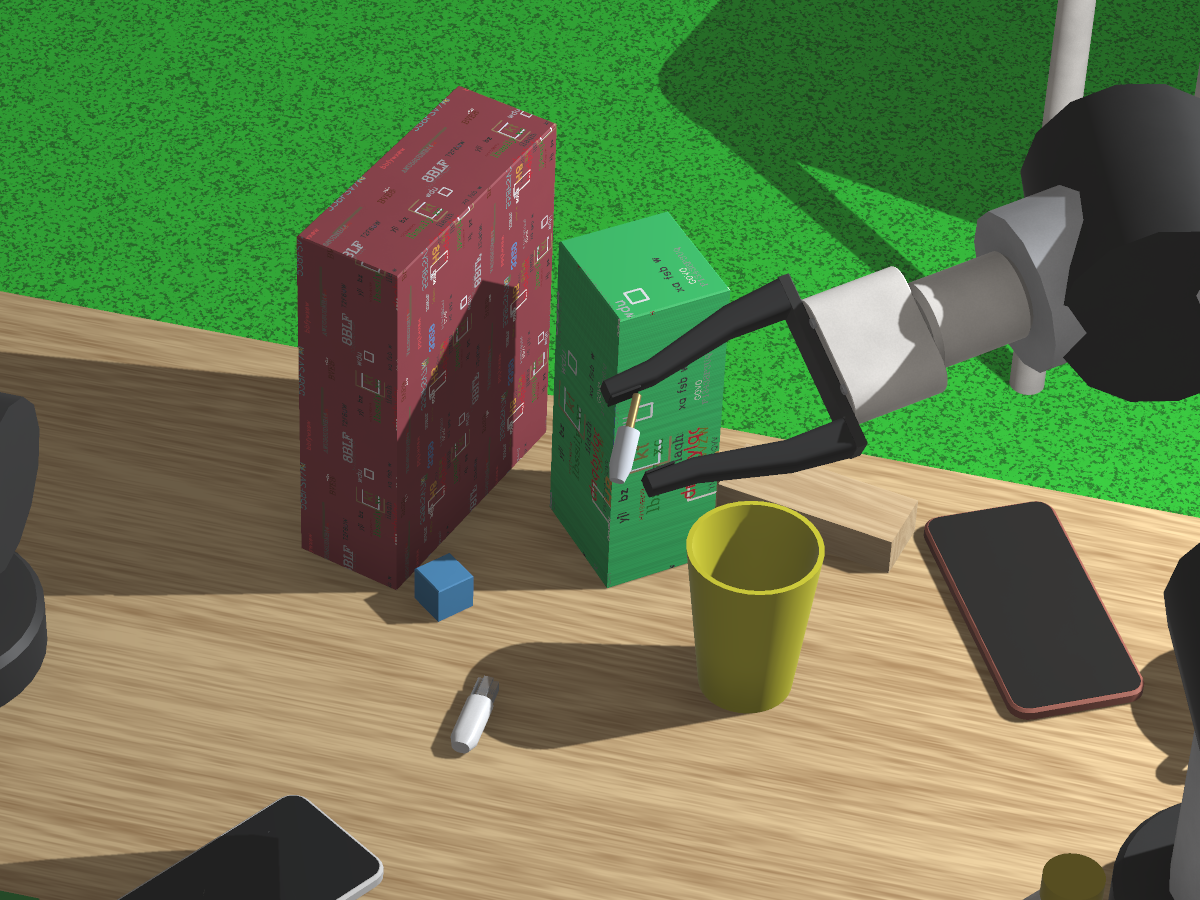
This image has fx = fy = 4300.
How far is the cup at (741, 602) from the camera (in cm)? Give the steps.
Real span ≈ 11.2 cm
Opposite edges: (716, 704), (766, 502)
Apparent span = √((766 - 716)² + (704 - 502)²) = 208 px
Depth = focal length · real span / apparent span = 4300 · 11.2 / 208 = 231.5 cm
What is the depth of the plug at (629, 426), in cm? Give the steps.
Real span ≈ 4.3 cm
Opposite edges: (616, 482), (637, 393)
Apparent span = √((637 - 616)² + (482 - 393)²) = 91 px
Depth = focal length · real span / apparent span = 4300 · 4.3 / 91 = 203.2 cm
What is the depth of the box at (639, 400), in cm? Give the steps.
Real span ≈ 20.7 cm
Opposite edges: (633, 579), (646, 217)
Apparent span = √((646 - 633)² + (579 - 217)²) = 362 px
Depth = focal length · real span / apparent span = 4300 · 20.7 / 362 = 245.9 cm
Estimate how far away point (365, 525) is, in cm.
233.9
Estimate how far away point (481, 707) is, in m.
2.276
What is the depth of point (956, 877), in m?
2.211
